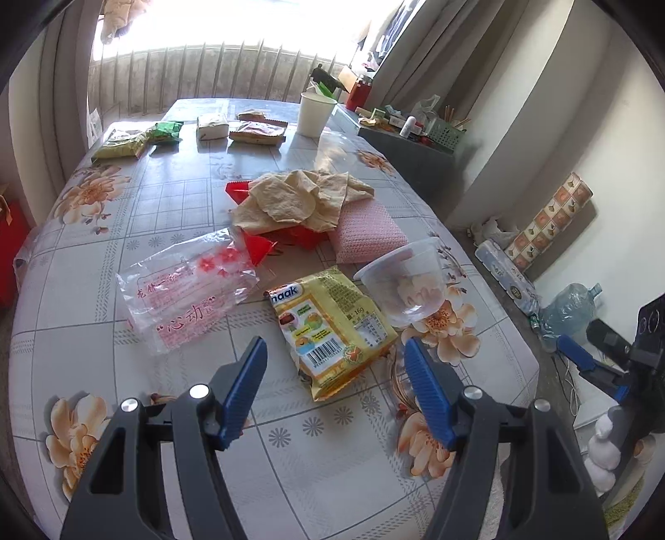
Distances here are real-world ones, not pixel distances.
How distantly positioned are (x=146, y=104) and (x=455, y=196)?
2.356 metres

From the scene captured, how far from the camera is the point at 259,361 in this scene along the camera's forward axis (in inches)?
4.07

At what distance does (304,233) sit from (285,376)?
132 mm

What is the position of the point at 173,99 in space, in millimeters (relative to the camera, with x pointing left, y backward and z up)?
(1262, -1339, 1426)

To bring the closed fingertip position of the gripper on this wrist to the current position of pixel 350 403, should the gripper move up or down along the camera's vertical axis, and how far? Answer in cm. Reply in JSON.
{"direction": "down", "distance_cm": 5.9}

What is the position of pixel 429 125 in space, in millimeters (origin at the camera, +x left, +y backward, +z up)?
(-463, -999, 738)

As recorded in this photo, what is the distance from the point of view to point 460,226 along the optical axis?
1.411 metres

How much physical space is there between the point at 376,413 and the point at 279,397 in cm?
7.6

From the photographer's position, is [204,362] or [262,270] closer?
[204,362]

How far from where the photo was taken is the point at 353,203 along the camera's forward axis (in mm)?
281

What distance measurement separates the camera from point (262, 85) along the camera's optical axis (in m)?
1.543

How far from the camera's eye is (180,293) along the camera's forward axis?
172 mm

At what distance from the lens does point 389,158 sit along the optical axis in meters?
0.989

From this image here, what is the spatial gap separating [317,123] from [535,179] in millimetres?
1628

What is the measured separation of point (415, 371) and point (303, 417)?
10.0 cm

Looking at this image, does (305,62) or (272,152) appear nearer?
(272,152)

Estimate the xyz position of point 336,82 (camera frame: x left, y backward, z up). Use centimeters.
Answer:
(-2.5, -122.3, 121.2)

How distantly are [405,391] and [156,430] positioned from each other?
188 mm

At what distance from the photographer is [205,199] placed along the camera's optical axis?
262mm

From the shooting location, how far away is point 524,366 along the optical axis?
0.254 meters

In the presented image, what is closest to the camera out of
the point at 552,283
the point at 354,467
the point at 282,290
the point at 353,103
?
the point at 354,467

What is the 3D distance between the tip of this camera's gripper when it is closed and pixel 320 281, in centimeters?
8.2

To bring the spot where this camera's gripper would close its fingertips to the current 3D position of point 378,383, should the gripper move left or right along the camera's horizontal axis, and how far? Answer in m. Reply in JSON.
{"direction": "right", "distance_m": 0.037}

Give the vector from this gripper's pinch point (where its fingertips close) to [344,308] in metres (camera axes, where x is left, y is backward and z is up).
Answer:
(-0.010, -0.066, 0.013)

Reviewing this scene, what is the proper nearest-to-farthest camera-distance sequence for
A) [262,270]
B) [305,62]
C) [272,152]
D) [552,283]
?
1. [262,270]
2. [272,152]
3. [552,283]
4. [305,62]

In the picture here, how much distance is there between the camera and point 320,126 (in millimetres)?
445
